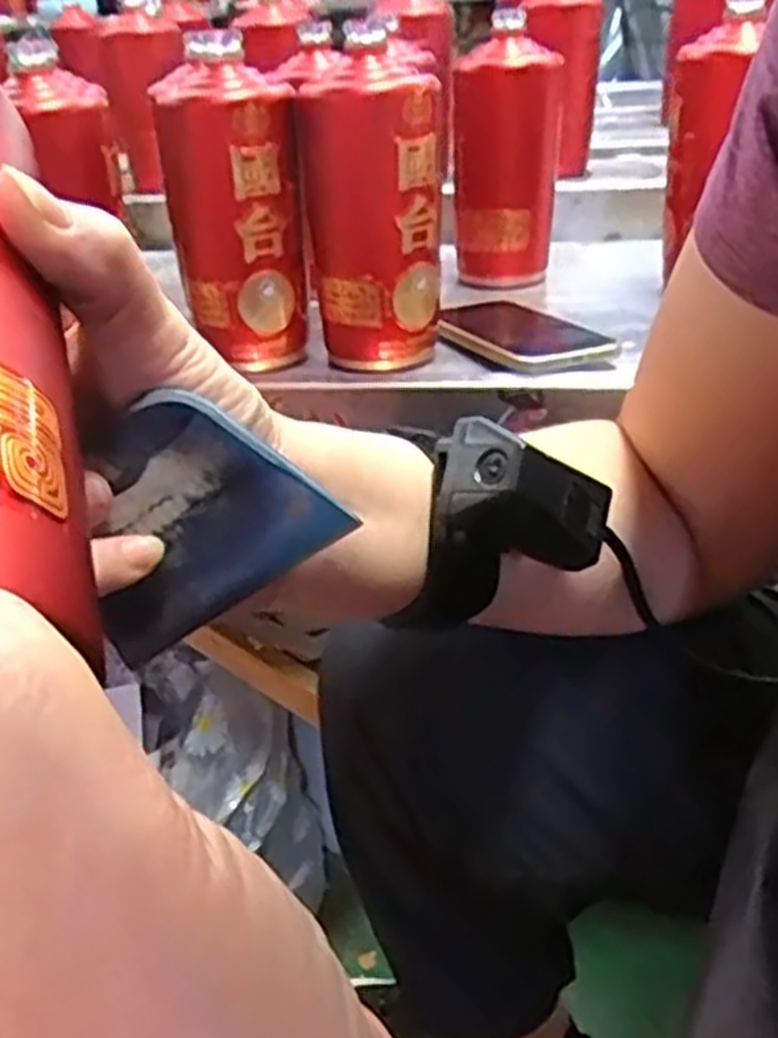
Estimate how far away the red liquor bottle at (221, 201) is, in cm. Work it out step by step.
Endpoints: (209, 29), (260, 373)
Physical span ~ 22.3 cm
Apparent span = sqrt((260 - 209)**2 + (373 - 29)**2) = 348 px
Focal length ~ 920 px
Distance from the camera = focal length * physical span / apparent span = 920 * 22.3 / 348 = 59.0 cm
